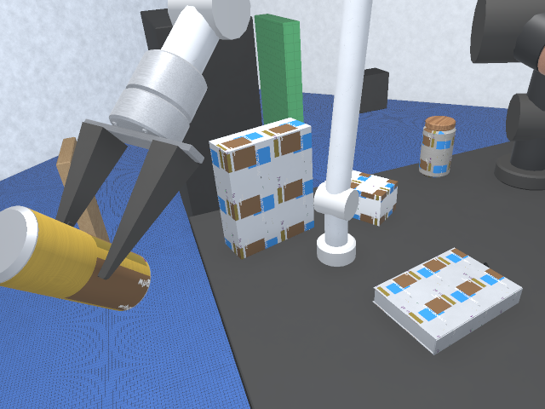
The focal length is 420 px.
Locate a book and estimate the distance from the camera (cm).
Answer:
(445, 298), 59.6 cm

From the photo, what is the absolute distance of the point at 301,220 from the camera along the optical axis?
2.634 ft

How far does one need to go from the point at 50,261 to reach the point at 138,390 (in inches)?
51.83

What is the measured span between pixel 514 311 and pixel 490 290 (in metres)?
0.046

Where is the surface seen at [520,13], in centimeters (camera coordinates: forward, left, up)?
(55.3, -33.0, 25.4)

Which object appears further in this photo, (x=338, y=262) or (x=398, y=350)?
(x=338, y=262)

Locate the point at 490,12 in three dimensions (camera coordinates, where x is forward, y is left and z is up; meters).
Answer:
(0.563, -0.295, 0.260)

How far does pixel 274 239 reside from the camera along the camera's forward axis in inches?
30.83

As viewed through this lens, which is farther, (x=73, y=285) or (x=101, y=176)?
(x=101, y=176)

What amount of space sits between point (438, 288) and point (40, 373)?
1.483 metres

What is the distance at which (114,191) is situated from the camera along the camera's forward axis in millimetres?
2727

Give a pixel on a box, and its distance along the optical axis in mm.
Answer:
(264, 185), 718 mm

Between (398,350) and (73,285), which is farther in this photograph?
(398,350)

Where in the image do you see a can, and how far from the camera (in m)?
(65,262), 0.287 m

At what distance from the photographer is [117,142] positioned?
369 mm

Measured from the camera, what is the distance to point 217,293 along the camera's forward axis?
0.684 metres

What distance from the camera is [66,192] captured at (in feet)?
1.143

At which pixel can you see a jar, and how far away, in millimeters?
(437,146), 926 millimeters

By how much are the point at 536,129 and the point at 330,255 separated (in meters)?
0.513

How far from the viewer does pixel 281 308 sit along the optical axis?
645mm

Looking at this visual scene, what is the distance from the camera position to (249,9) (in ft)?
1.278
